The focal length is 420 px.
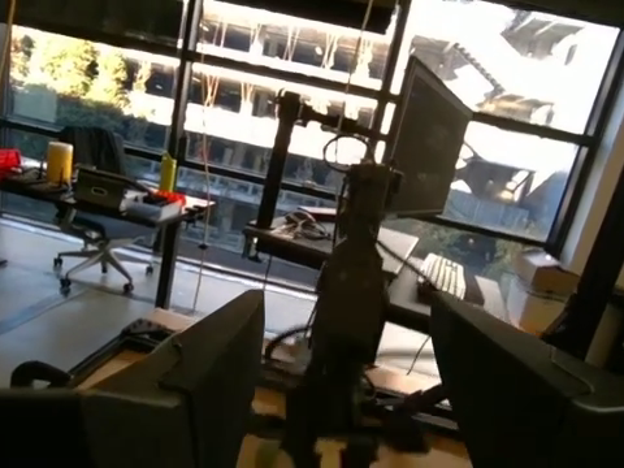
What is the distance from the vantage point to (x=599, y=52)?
3170mm

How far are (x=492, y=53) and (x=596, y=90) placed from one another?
84.3 centimetres

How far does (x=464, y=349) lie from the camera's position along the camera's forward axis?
85 mm

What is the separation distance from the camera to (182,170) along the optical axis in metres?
3.54

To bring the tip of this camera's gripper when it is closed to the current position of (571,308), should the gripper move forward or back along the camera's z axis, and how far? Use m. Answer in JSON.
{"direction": "forward", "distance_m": 0.542}

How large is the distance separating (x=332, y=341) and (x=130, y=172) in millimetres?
3546

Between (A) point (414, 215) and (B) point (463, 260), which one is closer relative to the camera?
(A) point (414, 215)

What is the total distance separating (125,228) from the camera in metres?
3.04

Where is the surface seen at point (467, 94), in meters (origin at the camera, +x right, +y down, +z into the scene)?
(1.237, -1.113, 3.347)

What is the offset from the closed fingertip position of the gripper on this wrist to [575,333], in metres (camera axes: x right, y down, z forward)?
(0.404, 0.136, 0.545)

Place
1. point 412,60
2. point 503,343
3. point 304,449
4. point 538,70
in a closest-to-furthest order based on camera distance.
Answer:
point 503,343, point 304,449, point 412,60, point 538,70

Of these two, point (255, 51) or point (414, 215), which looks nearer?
point (414, 215)

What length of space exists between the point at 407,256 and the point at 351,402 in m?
1.01

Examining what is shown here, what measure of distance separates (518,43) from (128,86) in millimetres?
3123

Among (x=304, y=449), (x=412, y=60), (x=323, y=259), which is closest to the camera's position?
(x=304, y=449)

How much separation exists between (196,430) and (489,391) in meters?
0.05

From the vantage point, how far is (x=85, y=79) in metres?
3.48

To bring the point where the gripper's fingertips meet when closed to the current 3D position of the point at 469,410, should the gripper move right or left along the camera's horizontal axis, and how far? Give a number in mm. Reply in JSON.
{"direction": "right", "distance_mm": 22}

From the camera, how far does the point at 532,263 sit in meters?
3.30

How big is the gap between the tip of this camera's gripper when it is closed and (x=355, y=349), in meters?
0.31

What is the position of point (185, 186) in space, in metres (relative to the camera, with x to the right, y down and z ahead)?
(-1.075, -0.402, 3.565)

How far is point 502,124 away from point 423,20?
103.1 cm

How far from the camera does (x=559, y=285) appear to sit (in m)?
3.20

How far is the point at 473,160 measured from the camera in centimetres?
346.0

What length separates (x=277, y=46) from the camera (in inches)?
130.59

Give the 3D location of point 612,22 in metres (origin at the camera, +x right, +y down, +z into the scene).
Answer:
(2.162, -1.518, 3.006)

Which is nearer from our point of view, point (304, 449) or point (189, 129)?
point (304, 449)
